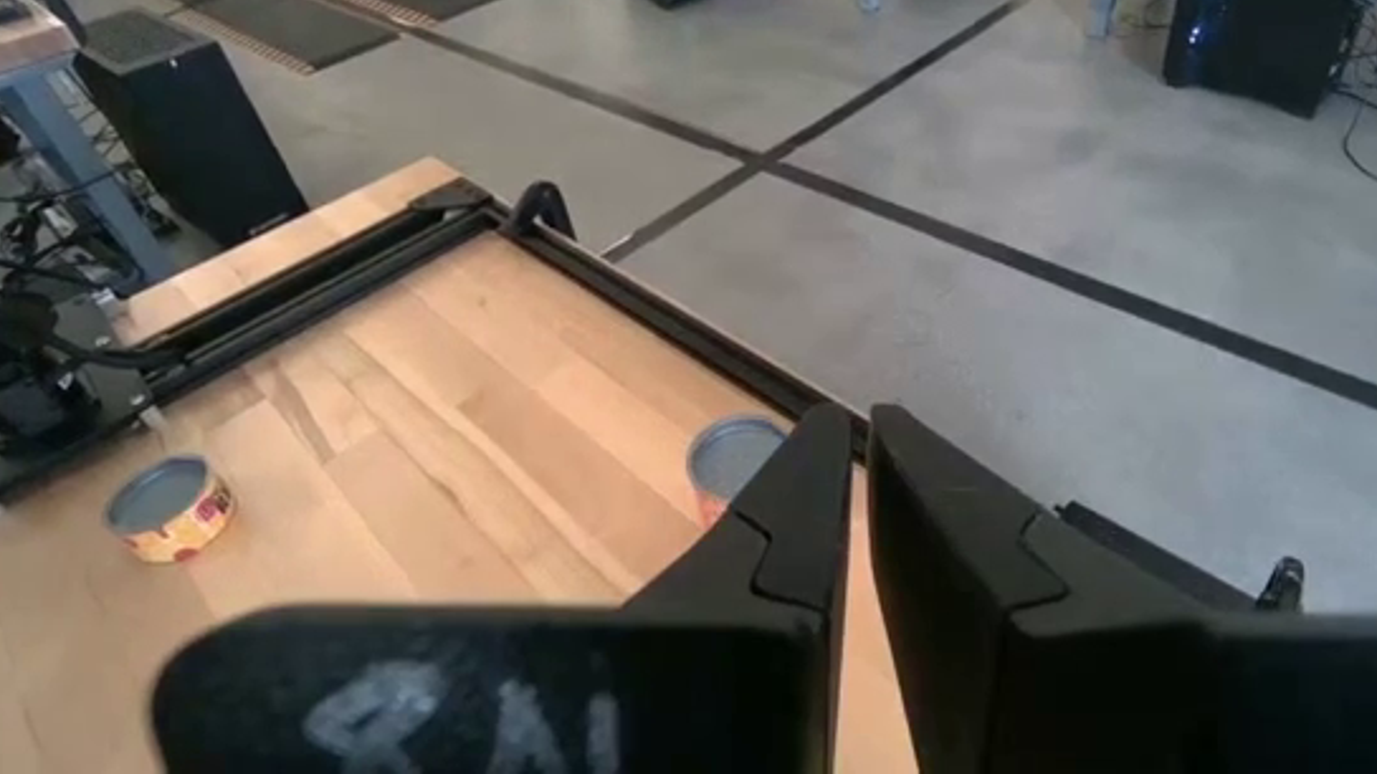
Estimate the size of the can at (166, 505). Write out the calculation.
True size ≈ 6.7 cm
Edges: (136, 475), (206, 545)
Size in the image = √((206 - 136)² + (545 - 475)²) = 99 px
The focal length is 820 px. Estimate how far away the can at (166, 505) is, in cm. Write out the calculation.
Depth = focal length · true size / size in the image = 820 · 6.7 / 99 = 55.5 cm
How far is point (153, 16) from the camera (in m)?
2.467
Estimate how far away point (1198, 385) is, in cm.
172.0
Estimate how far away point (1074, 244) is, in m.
2.132
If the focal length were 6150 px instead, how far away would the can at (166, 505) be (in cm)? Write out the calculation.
Depth = focal length · true size / size in the image = 6150 · 6.7 / 99 = 416.2 cm
